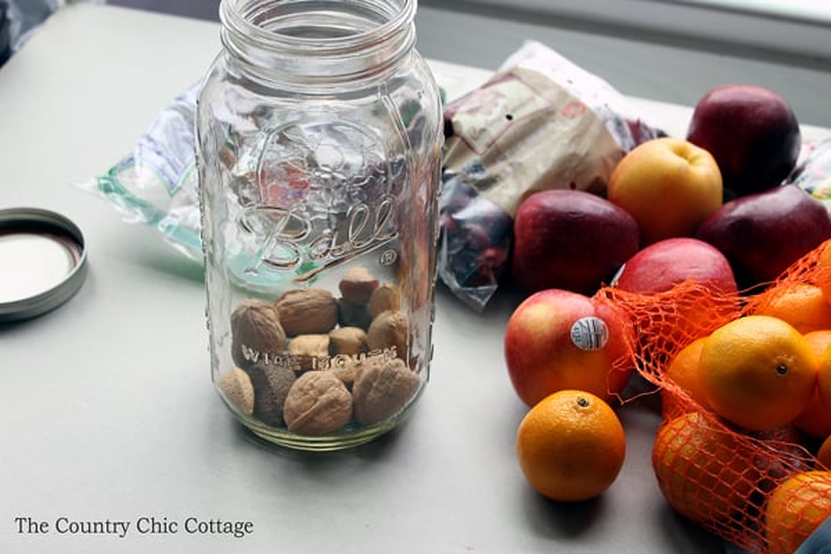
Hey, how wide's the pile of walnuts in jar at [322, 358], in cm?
10.8 centimetres
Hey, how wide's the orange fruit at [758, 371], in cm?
6.1 centimetres
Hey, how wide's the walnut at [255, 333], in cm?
3.6 centimetres
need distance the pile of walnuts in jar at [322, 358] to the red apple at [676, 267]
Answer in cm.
21.9 centimetres
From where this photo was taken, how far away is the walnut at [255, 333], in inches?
34.9 inches
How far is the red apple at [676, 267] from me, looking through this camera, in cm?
94.2 centimetres
